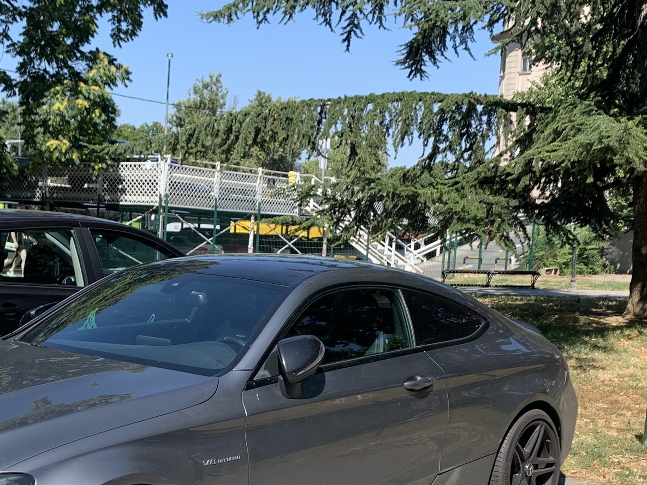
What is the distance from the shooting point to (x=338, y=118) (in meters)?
12.8

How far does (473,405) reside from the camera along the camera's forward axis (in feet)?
17.5

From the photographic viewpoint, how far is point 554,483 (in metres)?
6.09

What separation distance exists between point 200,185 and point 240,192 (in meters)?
1.39

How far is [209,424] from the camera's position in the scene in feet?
12.6

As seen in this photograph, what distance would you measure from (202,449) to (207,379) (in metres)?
0.35

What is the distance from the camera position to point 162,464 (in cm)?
360

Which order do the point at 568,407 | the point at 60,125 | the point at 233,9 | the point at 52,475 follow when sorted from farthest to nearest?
the point at 60,125 → the point at 233,9 → the point at 568,407 → the point at 52,475

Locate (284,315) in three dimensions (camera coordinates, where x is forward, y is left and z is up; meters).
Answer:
(4.49, 0.17, -0.32)

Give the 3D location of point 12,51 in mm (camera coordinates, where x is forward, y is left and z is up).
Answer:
(24520, 7451, 4620)

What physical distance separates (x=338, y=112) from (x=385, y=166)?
0.89 metres

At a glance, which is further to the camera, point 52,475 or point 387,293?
point 387,293

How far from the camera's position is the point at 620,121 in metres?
11.3

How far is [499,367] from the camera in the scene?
558cm

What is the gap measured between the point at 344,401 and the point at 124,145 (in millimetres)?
65555

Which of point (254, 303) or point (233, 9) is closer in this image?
point (254, 303)

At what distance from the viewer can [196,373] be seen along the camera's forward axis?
4.13 metres

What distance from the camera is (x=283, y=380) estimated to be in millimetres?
4215

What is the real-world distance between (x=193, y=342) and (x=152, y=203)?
19.9 metres

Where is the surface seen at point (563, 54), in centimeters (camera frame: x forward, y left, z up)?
(1474, -317, 249)

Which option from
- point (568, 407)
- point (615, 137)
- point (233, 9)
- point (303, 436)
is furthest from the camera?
point (233, 9)

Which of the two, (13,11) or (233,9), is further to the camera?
(13,11)

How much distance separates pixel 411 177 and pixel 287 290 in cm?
802
